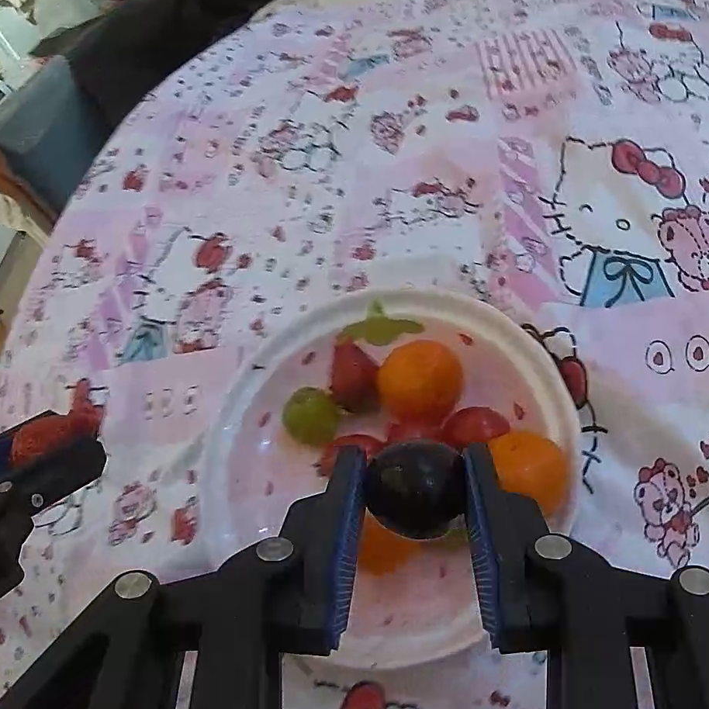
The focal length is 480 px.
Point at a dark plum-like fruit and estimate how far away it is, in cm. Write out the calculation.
Position in the image: (411, 486)
Edges: (415, 440), (415, 539)
Apparent size = 539 − 440 = 99 px
Actual size ≈ 2.5 cm
Distance = focal length × actual size / apparent size = 480 × 2.5 / 99 = 12.1 cm
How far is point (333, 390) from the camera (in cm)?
25.3
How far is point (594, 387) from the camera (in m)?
0.212
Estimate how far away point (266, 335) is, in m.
0.288
